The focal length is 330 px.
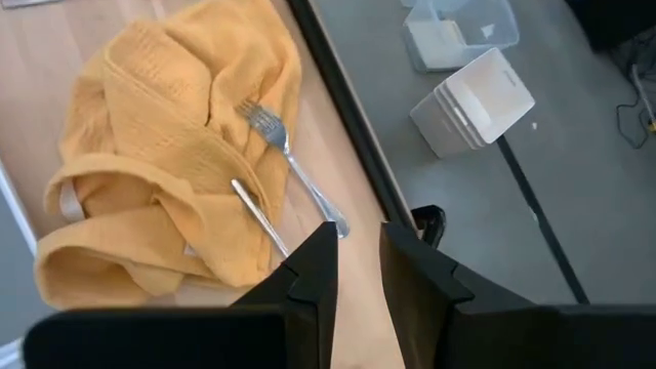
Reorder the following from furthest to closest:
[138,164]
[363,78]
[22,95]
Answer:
[363,78] → [22,95] → [138,164]

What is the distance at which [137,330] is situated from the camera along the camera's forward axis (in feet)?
0.114

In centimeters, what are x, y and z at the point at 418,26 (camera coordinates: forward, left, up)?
(186.5, -52.8, 89.0)

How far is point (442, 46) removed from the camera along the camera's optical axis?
1.836m

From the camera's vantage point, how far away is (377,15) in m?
1.870

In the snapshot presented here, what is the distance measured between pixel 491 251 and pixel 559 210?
603 millimetres

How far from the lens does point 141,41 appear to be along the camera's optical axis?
1.043 ft

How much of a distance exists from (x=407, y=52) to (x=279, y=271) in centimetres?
201.5

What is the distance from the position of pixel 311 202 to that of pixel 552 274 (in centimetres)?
197.3

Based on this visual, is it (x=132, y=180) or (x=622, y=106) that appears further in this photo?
(x=622, y=106)

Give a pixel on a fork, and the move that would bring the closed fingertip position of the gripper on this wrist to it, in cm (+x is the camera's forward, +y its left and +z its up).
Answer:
(288, 154), offset (26.8, 5.1, 5.3)

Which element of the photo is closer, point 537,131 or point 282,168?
point 282,168

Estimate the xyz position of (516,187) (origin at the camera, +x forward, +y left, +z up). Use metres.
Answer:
(1.892, -1.090, -0.012)

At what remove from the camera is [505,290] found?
64mm

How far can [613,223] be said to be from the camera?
82.21 inches

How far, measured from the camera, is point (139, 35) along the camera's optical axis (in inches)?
12.52

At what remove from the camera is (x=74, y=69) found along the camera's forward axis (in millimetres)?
331

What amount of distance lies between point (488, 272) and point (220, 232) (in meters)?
1.714
